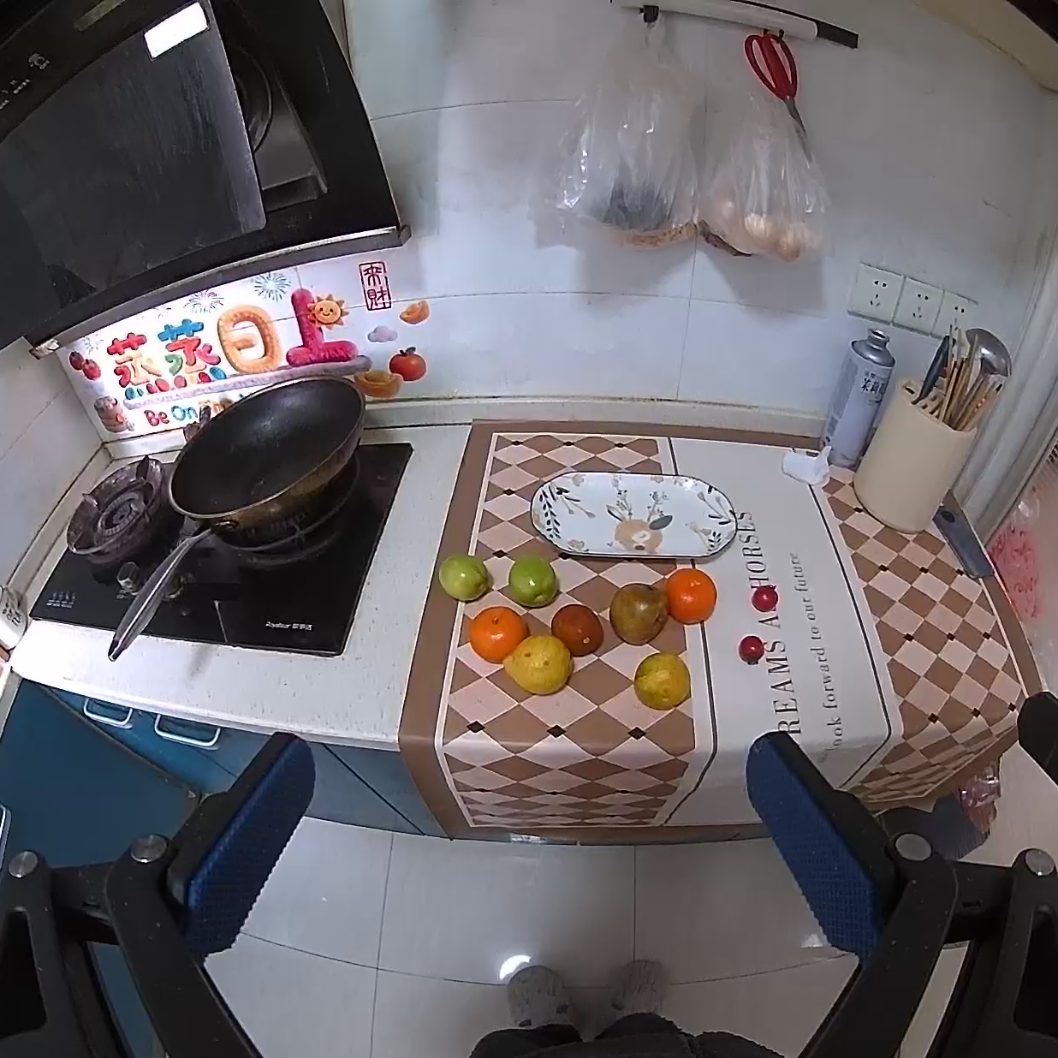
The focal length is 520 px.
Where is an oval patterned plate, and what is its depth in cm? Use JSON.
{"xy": [579, 512], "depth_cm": 70.9}
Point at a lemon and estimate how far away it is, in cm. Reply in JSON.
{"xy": [661, 678], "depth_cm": 50.3}
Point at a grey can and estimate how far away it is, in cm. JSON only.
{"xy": [865, 377], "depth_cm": 64.1}
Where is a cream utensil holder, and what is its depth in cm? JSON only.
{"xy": [912, 461], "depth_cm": 59.5}
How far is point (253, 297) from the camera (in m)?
0.681
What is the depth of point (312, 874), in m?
1.095
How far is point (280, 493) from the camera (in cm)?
55.4
